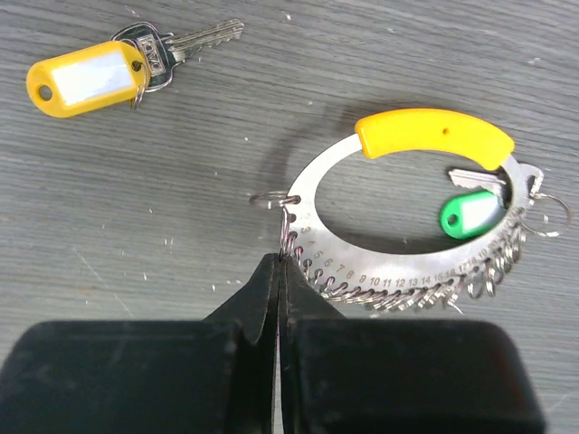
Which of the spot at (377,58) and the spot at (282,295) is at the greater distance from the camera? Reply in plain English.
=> Of the pair the spot at (377,58) and the spot at (282,295), the one farther out is the spot at (377,58).
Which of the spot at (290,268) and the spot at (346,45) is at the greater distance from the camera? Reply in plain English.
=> Of the pair the spot at (290,268) and the spot at (346,45), the one farther out is the spot at (346,45).
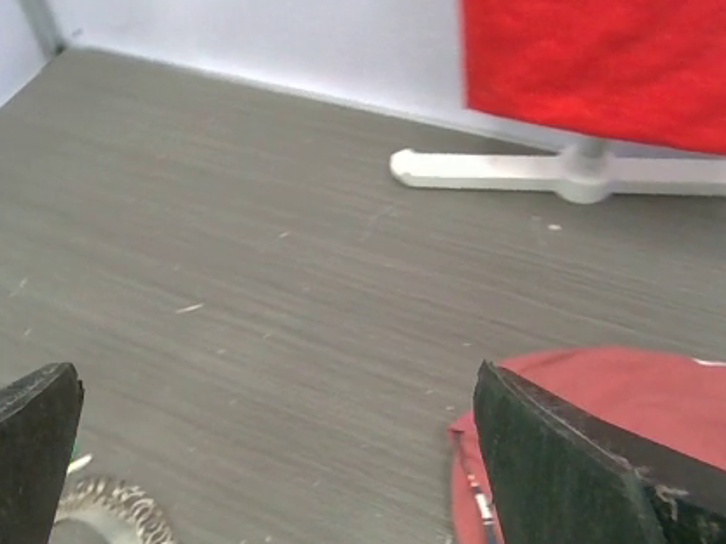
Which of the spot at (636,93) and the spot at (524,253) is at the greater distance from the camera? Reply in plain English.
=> Of the pair the spot at (636,93) and the spot at (524,253), the one farther out is the spot at (524,253).
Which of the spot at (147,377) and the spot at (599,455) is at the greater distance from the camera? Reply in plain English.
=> Of the pair the spot at (147,377) and the spot at (599,455), the one farther out is the spot at (147,377).
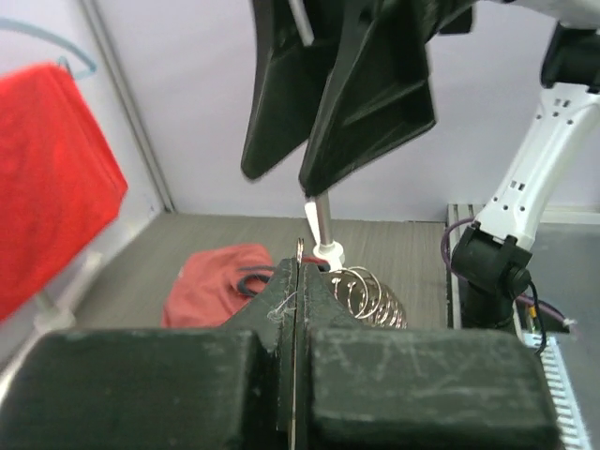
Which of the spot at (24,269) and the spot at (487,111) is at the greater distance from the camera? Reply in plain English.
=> Of the pair the spot at (24,269) and the spot at (487,111), the one farther out is the spot at (487,111).
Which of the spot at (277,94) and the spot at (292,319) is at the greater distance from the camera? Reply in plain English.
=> Of the pair the spot at (277,94) and the spot at (292,319), the one farther out is the spot at (277,94).
